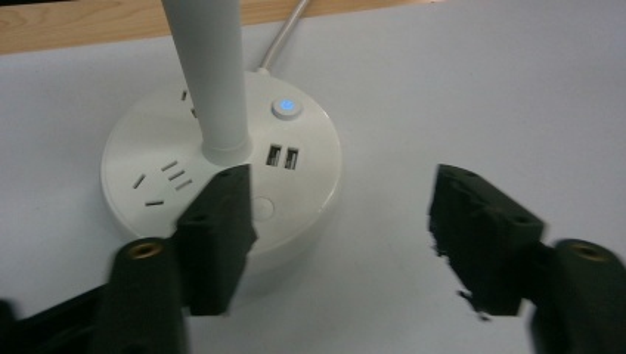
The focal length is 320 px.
Q1. how much further back is pixel (59, 39) compared to pixel (56, 115)
Use centimeters.
A1. 6.4

Q2. how much further back is pixel (282, 129) compared to the white stem near (210, 73)
Use centimeters.
A2. 5.9

Q3. how much further back is pixel (386, 73) compared to pixel (73, 123)
Use centimeters.
A3. 5.6

Q4. how much further back is pixel (344, 55) compared to the button near (287, 108)
Use centimeters.
A4. 8.2

Q5. Tell me the distance from the camera to pixel (136, 143). Use centimeters.
A5. 15.4

Q6. How far from the button near (287, 108) is the white stem near (210, 73) (centimeters)?
A6. 6.8

Q7. What is the Euclidean distance between pixel (59, 39) and pixel (282, 129) (centimeters)?
A7. 22.9

